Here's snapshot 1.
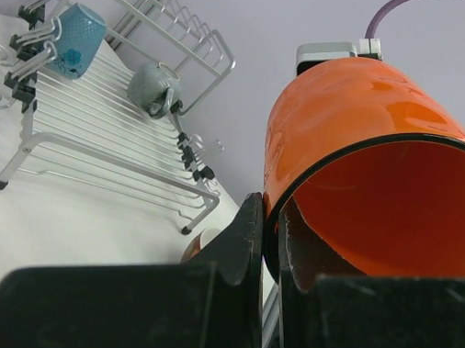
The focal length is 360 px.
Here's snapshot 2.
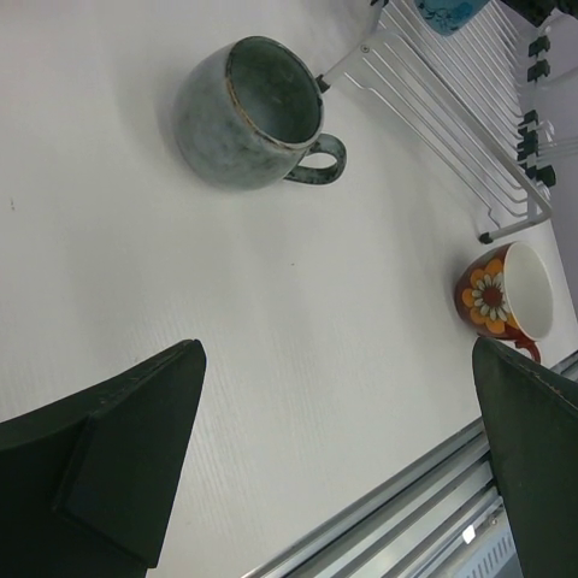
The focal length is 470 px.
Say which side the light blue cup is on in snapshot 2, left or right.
right
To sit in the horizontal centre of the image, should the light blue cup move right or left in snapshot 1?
right
